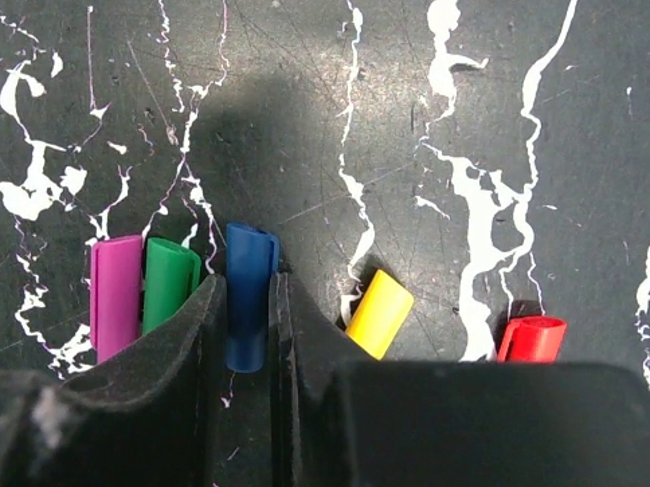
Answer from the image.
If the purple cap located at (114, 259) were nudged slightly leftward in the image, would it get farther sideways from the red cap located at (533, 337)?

Yes.

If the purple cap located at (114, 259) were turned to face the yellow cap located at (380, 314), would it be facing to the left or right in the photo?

Right.

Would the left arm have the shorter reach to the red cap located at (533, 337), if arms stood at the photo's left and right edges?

No.

